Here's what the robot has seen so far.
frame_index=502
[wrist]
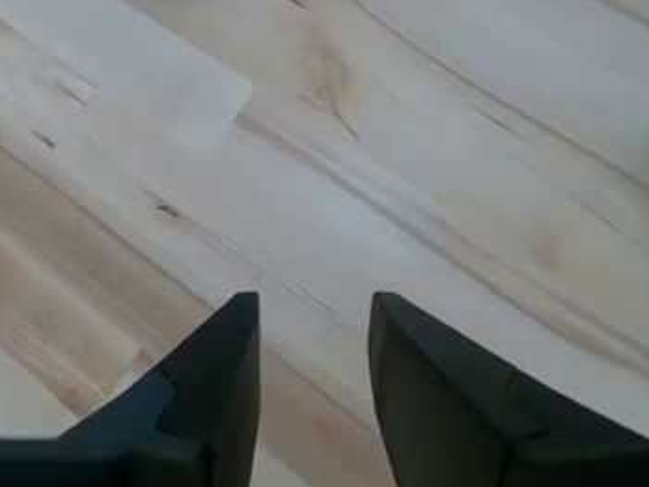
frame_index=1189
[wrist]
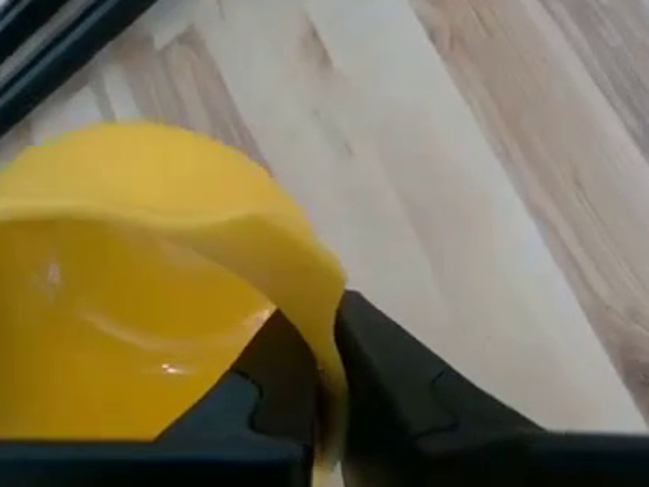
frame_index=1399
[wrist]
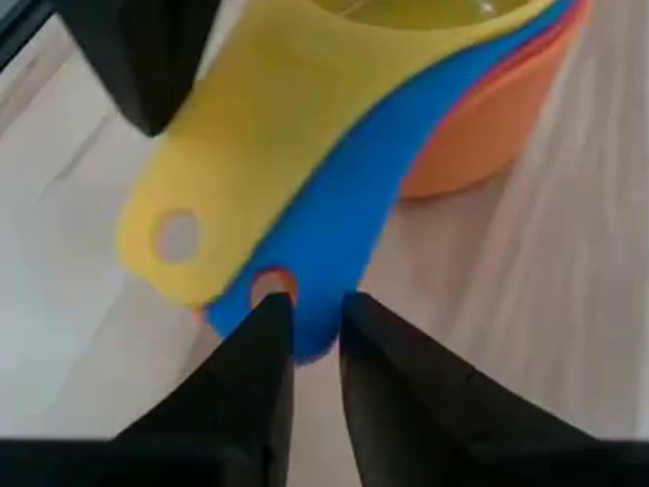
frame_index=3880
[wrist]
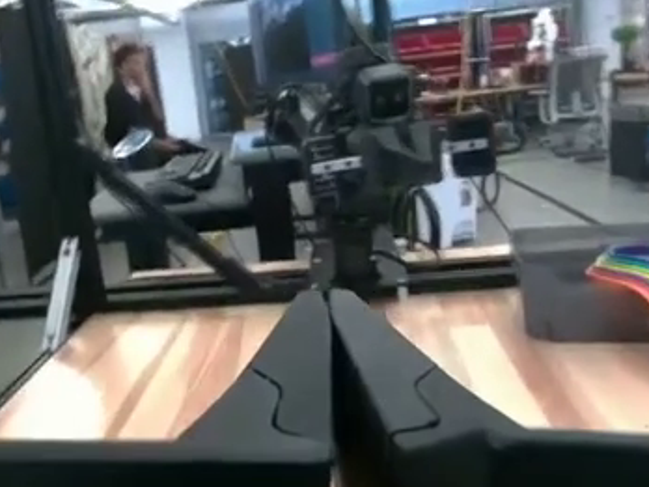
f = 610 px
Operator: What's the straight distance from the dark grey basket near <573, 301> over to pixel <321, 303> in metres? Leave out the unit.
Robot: 0.593
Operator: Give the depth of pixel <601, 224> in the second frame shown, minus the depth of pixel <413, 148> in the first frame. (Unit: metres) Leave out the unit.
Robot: -0.043
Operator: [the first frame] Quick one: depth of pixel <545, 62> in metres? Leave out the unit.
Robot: 0.271
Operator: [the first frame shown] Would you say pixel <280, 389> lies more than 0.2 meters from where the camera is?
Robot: Yes.
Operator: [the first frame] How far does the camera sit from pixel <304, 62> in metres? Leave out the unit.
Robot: 0.282
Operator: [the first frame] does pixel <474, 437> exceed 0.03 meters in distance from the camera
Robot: Yes.
